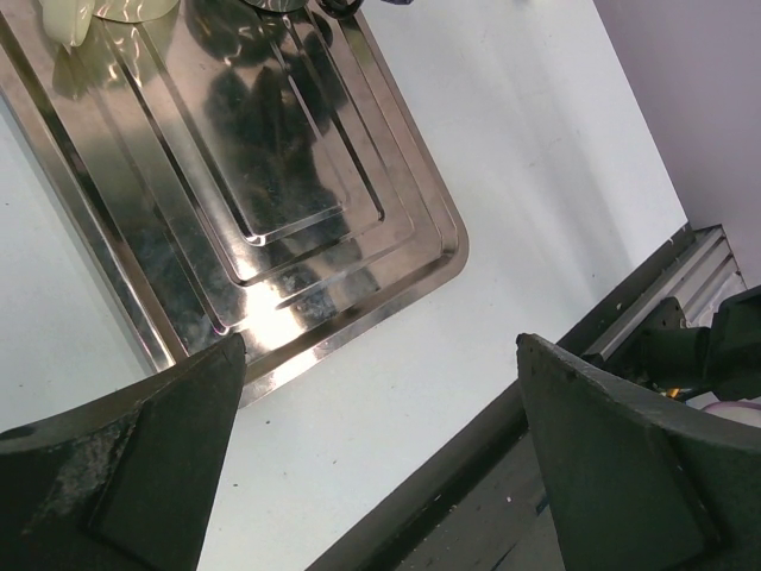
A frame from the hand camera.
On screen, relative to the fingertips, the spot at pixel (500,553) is lower.
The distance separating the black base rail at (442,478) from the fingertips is 0.25 m.
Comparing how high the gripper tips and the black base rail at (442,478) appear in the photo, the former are higher.
